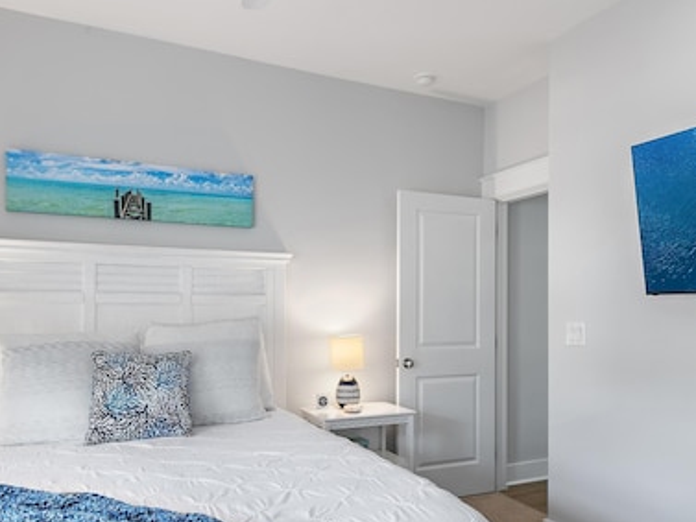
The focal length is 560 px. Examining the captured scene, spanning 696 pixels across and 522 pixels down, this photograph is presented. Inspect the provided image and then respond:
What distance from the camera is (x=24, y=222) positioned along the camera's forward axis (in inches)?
118

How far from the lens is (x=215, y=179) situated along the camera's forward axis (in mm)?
3358

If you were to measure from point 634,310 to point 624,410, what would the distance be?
48 centimetres

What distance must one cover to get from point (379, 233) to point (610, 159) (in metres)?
1.53

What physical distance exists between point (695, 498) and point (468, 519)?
54.2 inches

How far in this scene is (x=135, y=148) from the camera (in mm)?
3233

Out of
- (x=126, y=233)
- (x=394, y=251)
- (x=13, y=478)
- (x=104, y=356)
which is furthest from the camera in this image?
(x=394, y=251)

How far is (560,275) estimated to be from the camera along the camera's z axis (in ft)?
9.80

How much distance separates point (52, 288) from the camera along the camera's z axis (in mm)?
2949

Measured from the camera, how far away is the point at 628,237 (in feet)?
8.52

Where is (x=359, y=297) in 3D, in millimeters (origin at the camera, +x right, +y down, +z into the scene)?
(78, 251, 3688)

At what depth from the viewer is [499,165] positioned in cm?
400

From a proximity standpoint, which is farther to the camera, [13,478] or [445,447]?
[445,447]

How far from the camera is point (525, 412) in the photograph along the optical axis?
13.5 feet

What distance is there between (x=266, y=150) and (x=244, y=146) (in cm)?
14

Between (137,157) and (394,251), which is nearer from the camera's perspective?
(137,157)

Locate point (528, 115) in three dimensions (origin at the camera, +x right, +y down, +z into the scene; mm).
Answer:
(1187, -940, 3730)

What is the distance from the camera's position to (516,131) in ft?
12.6

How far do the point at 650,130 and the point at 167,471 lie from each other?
245 centimetres

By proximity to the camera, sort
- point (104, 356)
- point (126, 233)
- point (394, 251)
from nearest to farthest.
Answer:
point (104, 356), point (126, 233), point (394, 251)

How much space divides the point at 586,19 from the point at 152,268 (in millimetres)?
2618

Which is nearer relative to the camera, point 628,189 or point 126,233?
point 628,189

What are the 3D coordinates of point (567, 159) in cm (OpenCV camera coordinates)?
(116, -53, 299)
